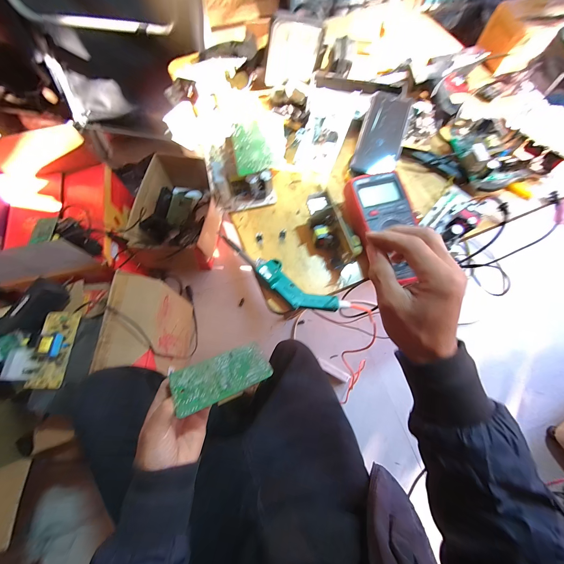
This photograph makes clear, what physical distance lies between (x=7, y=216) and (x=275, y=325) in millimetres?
885

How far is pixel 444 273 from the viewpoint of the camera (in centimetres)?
21.8

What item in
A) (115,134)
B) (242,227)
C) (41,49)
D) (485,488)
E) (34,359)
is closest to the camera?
(485,488)

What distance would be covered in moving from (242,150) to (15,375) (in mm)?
600

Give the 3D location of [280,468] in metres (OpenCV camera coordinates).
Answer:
(-0.002, 0.309, 0.420)

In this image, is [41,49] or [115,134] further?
[115,134]

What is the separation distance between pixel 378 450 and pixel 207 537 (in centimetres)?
58.6

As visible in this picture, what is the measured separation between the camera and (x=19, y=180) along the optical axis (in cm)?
77.9

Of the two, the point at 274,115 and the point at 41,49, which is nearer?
the point at 274,115

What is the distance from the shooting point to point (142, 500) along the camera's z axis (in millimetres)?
292

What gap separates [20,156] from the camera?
74.9 centimetres

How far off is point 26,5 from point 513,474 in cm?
139.2

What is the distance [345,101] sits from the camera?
0.448 meters

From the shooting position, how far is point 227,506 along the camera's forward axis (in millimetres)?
393

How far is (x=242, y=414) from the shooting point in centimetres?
63.6

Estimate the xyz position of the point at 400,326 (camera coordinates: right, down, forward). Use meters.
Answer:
(0.115, 0.043, 0.244)

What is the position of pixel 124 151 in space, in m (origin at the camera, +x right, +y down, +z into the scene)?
(-0.705, -0.587, 1.131)

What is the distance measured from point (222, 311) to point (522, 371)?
1.054 meters

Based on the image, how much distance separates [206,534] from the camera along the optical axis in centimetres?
36.3

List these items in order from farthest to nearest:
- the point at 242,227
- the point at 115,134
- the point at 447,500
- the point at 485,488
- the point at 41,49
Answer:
the point at 115,134 → the point at 41,49 → the point at 242,227 → the point at 447,500 → the point at 485,488

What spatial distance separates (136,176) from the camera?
1076mm

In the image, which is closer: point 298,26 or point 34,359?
point 298,26

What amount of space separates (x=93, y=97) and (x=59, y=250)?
24.16 inches
